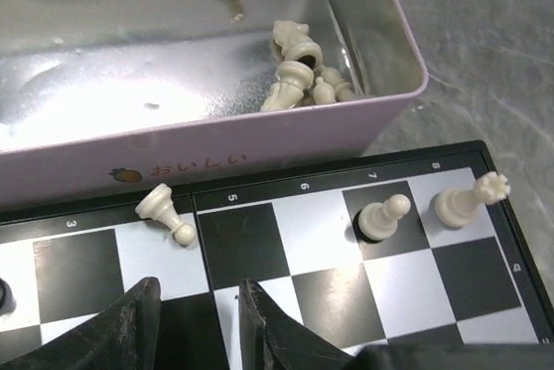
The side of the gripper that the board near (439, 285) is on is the right.
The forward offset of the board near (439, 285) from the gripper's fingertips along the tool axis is 17 millimeters.
